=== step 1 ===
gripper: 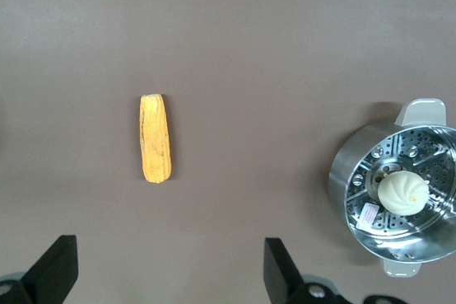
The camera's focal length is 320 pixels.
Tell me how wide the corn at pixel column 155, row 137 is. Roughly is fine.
52 mm

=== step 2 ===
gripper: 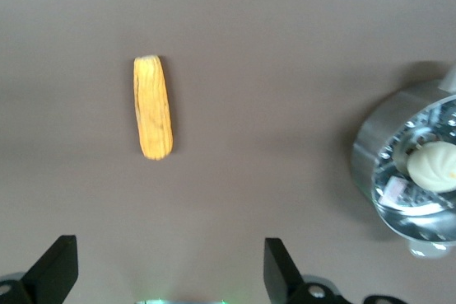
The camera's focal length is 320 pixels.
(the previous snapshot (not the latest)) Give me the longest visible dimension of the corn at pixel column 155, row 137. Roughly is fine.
153 mm

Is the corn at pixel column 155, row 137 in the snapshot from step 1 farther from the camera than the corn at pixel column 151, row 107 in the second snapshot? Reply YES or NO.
YES

